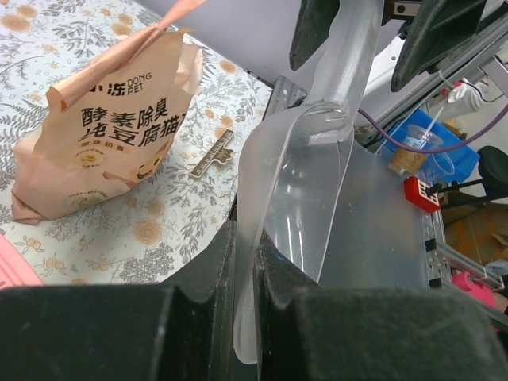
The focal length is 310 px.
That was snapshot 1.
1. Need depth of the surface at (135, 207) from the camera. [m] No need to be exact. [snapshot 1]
0.47
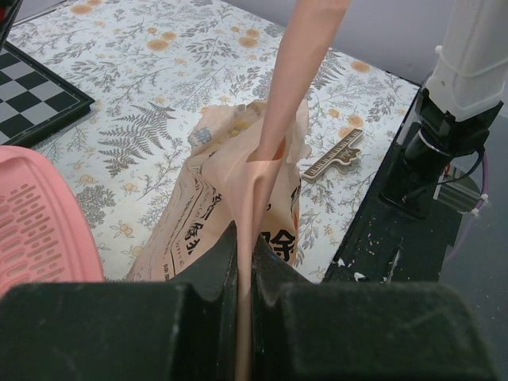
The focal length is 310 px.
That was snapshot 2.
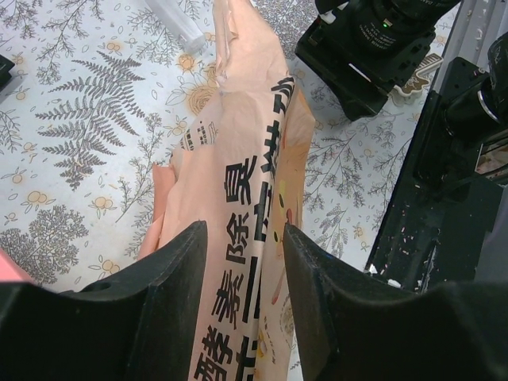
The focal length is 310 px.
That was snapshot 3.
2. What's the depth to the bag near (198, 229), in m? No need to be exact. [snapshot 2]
0.16
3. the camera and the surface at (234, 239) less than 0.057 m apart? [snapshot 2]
No.
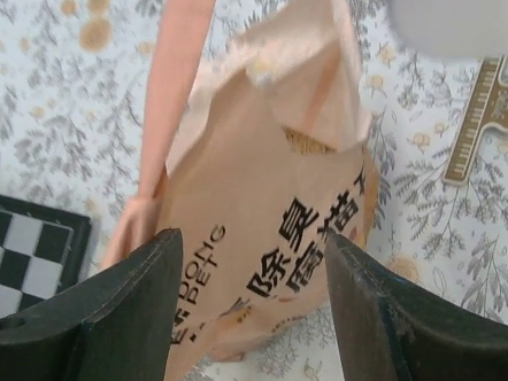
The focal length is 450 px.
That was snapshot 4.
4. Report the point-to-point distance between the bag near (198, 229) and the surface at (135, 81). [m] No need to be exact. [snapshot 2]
0.46
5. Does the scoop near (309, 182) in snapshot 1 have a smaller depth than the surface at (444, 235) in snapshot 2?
Yes.
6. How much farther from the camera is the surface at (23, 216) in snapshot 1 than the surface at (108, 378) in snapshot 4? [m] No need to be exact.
0.31
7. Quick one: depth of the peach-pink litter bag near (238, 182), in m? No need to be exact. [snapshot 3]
0.14
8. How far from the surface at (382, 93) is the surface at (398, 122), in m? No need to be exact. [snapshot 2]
0.08
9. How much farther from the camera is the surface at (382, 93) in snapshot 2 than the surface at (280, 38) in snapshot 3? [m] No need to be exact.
0.21
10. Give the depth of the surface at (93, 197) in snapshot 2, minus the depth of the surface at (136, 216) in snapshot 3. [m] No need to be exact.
0.09
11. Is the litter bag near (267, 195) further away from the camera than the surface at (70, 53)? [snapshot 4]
No.
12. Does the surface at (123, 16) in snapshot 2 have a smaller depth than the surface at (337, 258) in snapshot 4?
No.
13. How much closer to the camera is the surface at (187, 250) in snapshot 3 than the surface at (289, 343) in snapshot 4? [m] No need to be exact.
0.28
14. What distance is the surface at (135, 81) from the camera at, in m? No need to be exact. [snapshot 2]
0.53
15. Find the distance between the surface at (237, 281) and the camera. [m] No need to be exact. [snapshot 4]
0.20
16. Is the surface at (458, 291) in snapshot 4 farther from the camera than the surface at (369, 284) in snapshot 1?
No.
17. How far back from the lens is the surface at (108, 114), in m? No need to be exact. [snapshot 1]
0.29
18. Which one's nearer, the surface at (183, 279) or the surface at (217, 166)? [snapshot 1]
surface at (183, 279)
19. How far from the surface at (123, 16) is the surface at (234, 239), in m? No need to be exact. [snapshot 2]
0.70
